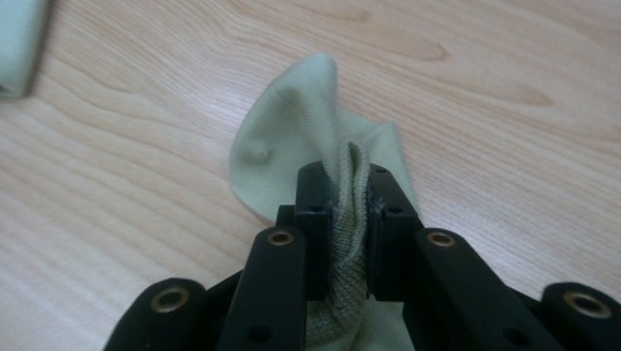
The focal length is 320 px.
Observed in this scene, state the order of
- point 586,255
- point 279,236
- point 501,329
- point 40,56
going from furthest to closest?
point 40,56 > point 586,255 > point 279,236 > point 501,329

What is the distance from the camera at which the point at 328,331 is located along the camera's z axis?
8.0 centimetres

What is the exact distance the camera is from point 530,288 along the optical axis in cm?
11.3

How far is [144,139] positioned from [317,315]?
9.6 centimetres

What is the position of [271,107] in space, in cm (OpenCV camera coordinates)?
(-1.2, -2.1, 9.9)

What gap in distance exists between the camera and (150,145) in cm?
12.6

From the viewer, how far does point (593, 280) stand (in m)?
0.12

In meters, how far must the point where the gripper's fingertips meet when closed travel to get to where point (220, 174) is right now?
0.04

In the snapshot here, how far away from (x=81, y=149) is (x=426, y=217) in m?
0.14

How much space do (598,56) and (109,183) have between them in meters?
0.23

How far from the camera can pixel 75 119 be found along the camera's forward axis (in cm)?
12.8

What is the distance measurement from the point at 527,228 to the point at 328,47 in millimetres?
113

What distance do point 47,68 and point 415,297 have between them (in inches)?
6.66

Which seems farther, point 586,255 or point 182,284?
point 586,255

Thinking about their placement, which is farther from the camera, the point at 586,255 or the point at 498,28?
the point at 498,28

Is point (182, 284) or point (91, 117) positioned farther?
point (91, 117)

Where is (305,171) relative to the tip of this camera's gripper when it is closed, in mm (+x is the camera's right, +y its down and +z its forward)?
(-10, -8, -19)

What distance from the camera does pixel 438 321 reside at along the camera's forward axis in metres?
0.06

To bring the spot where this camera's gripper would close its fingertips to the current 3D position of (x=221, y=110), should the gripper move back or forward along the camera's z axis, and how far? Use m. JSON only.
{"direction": "forward", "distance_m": 0.021}

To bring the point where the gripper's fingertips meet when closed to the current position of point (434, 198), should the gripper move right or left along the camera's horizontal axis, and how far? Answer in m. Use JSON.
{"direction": "right", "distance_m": 0.040}

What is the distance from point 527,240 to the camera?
0.392 ft

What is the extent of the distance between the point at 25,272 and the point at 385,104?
147 mm

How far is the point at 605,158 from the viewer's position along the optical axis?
0.440 feet

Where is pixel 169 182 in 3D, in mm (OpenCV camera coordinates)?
(-53, 3, 121)

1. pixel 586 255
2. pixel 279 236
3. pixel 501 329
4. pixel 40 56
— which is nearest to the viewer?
pixel 501 329

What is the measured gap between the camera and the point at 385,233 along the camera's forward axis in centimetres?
7.3

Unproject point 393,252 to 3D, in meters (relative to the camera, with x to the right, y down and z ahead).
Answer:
(0.019, 0.018, 0.074)
